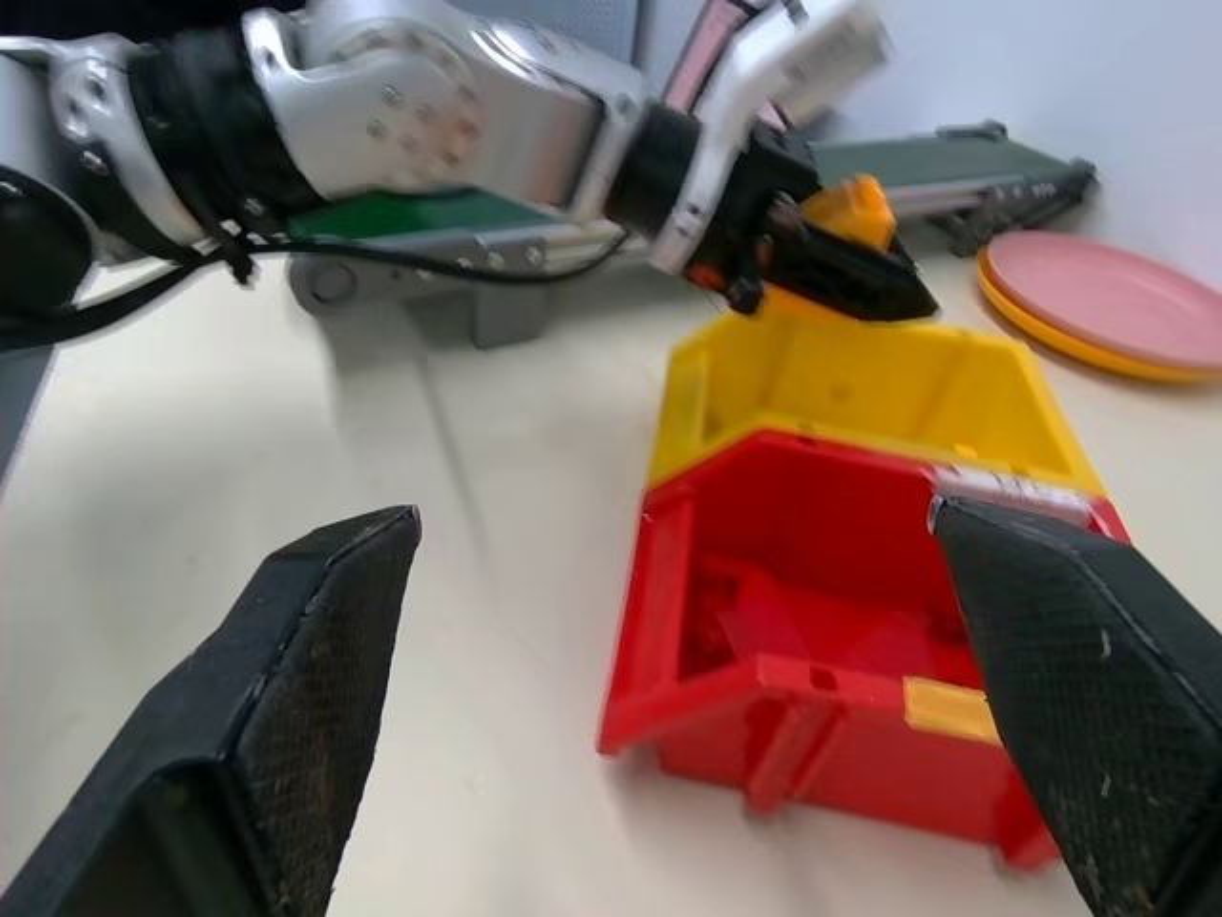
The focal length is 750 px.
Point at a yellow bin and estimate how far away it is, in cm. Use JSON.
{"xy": [936, 392], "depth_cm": 38.8}
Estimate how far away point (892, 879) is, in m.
0.240
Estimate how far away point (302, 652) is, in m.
0.065
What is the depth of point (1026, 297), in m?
0.570
